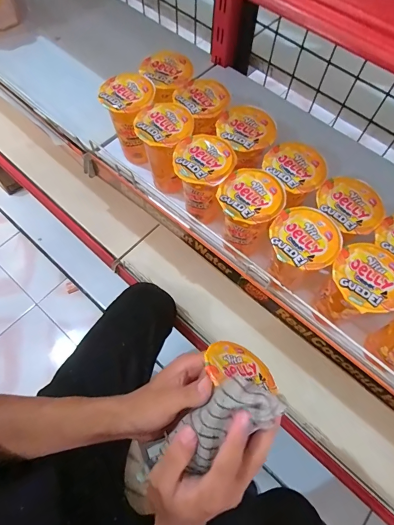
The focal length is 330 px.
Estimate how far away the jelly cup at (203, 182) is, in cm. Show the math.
Opposite edges: (204, 134), (204, 223)
Real span ≈ 11.4 cm
Span in pixels = 223 - 134 = 89 px
Distance = focal length · real span / span in pixels = 330 · 11.4 / 89 = 42.3 cm
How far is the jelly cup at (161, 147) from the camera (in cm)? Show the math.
Opposite edges: (148, 107), (180, 192)
Real span ≈ 12.1 cm
Span in pixels = √((180 - 148)² + (192 - 107)²) = 91 px
Distance = focal length · real span / span in pixels = 330 · 12.1 / 91 = 43.9 cm
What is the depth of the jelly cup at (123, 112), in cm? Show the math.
Opposite edges: (138, 73), (128, 160)
Real span ≈ 12.4 cm
Span in pixels = √((138 - 128)² + (160 - 73)²) = 88 px
Distance = focal length · real span / span in pixels = 330 · 12.4 / 88 = 46.5 cm
